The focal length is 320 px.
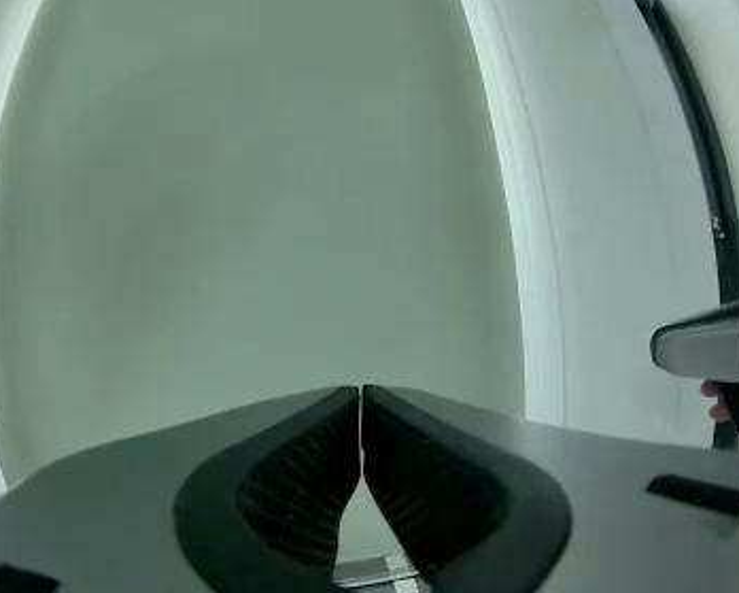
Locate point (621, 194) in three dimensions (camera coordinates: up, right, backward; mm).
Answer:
(93, 258, -267)

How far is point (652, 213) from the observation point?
23.7cm

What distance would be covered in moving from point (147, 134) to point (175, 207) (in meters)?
0.119

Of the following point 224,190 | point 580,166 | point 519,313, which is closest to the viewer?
point 580,166

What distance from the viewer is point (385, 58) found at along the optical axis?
1.305ft

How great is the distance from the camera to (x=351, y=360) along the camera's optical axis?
0.394 meters

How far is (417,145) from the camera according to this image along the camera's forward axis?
405 millimetres

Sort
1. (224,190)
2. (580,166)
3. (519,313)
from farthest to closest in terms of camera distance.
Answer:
(519,313) → (224,190) → (580,166)

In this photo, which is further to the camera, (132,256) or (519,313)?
(519,313)

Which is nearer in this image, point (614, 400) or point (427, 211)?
point (614, 400)

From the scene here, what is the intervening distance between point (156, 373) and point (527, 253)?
0.508m

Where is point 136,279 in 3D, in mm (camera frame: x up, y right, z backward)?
(11, -290, -350)

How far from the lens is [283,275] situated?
0.379 metres

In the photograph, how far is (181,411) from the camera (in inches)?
14.27

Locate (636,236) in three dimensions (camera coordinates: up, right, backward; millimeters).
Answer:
(48, 263, -261)

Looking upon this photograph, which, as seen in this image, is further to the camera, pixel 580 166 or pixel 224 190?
pixel 224 190

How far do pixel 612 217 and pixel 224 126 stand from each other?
48.2 centimetres

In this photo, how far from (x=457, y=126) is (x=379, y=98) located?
0.402ft

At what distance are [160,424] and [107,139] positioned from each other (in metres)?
0.391

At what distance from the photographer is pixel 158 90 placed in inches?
13.56

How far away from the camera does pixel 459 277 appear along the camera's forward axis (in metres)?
0.415

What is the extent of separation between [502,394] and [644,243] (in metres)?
0.263

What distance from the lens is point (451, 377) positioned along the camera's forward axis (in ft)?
1.361
